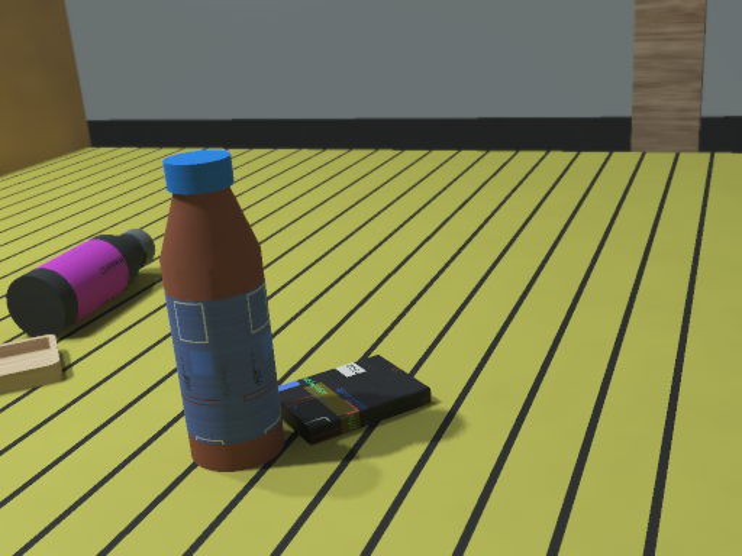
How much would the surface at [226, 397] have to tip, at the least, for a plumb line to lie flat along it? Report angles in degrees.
About 0 deg
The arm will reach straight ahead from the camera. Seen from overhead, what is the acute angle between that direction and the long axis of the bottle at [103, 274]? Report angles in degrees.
About 19 deg
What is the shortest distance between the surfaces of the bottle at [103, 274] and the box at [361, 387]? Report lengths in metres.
About 0.181 m
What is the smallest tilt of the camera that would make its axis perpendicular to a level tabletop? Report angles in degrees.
About 70 deg
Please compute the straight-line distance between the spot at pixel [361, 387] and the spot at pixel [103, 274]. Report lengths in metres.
About 0.245 m
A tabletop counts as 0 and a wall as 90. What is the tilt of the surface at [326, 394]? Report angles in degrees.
About 0 deg
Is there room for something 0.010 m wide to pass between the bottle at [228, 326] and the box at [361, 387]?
No
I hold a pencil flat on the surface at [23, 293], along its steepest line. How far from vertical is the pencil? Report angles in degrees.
About 0 deg
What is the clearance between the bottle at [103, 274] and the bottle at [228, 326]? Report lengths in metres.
About 0.179 m
